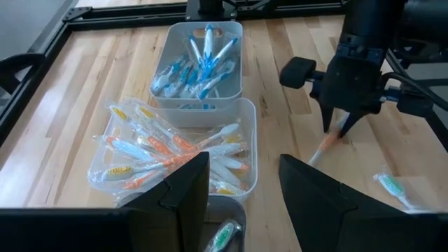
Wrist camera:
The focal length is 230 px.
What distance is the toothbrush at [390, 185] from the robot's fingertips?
Roughly 31.0 cm.

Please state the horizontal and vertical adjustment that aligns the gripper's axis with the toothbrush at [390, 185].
22.2 cm right, 12.8 cm down.

